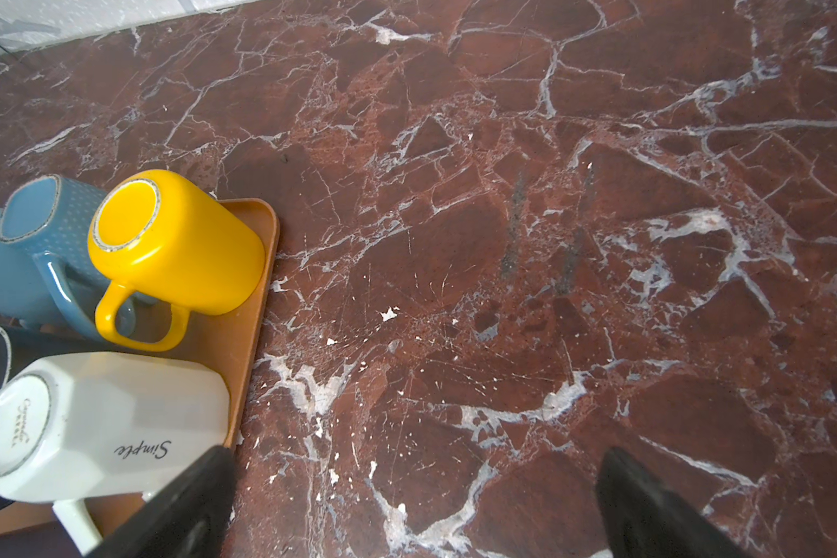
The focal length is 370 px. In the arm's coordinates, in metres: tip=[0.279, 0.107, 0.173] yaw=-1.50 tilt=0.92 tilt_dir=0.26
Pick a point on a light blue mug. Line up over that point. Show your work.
Light blue mug: at (50, 209)
Spot straight below the gripper: (467, 445)
Error right in the picture ≈ -0.270 m
Error up in the picture ≈ 0.141 m
Picture right, in the arm's axes = (cos(yaw), sin(yaw)) = (cos(-1.50), sin(-1.50)) = (0.071, -0.997)
Picture up, in the arm's axes = (-sin(yaw), cos(yaw)) = (0.997, 0.071)
Move = error right × picture right + error up × picture up = -0.270 × (0.071, -0.997) + 0.141 × (0.997, 0.071) = (0.121, 0.279) m
New position = tip + move = (0.279, 0.107) + (0.121, 0.279) = (0.400, 0.386) m
Distance to move = √(0.121² + 0.279²) = 0.304 m
Lined up before moving (within 0.02 m)? 0.304 ≥ 0.02, so no
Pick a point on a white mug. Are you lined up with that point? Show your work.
White mug: at (96, 424)
Spot straight below the gripper: (467, 445)
Error right in the picture ≈ -0.185 m
Error up in the picture ≈ 0.011 m
Picture right, in the arm's axes = (cos(yaw), sin(yaw)) = (cos(-1.50), sin(-1.50)) = (0.071, -0.997)
Picture up, in the arm's axes = (-sin(yaw), cos(yaw)) = (0.997, 0.071)
Move = error right × picture right + error up × picture up = -0.185 × (0.071, -0.997) + 0.011 × (0.997, 0.071) = (-0.002, 0.185) m
New position = tip + move = (0.279, 0.107) + (-0.002, 0.185) = (0.277, 0.292) m
Distance to move = √((-0.002)² + 0.185²) = 0.185 m
Lined up (within 0.02 m)? 0.185 ≥ 0.02, so no
